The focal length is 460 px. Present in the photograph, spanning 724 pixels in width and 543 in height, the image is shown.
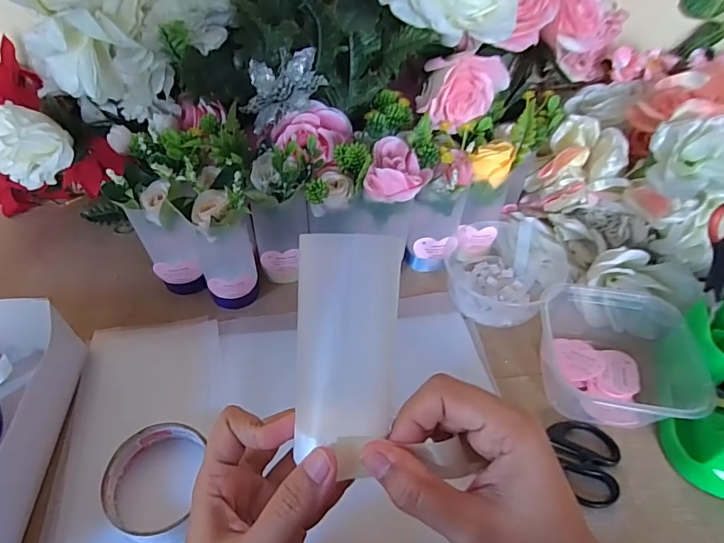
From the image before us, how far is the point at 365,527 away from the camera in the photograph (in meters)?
0.33

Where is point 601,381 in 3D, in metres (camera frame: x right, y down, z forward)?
(0.210, 0.097, 0.426)

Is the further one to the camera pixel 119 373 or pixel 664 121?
pixel 664 121

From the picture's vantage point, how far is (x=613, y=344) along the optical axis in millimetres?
463

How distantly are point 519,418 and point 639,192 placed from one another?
1.175 ft

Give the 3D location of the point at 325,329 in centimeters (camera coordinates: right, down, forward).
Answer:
(-1.8, 2.8, 22.0)

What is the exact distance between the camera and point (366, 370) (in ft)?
0.73

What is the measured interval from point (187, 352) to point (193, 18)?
30.4 cm

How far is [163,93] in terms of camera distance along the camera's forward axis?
0.43 meters

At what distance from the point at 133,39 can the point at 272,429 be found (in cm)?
35.9

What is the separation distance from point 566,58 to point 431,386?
43.1 centimetres

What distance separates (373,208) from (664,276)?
28.4 centimetres

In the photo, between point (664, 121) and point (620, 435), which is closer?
point (620, 435)

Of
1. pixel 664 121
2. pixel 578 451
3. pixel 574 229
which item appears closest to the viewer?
pixel 578 451

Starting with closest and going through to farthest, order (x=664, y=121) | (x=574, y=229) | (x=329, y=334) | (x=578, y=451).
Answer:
(x=329, y=334) → (x=578, y=451) → (x=664, y=121) → (x=574, y=229)

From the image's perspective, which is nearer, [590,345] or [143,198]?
[143,198]

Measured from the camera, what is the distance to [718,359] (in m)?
0.38

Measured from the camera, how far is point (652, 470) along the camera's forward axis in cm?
38.2

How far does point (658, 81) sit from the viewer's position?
47.6 cm

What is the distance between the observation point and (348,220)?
46.6 centimetres

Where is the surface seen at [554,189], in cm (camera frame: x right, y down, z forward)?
(20.3, -8.7, 50.8)

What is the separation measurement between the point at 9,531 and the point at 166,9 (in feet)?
1.39

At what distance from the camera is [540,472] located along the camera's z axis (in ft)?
0.67
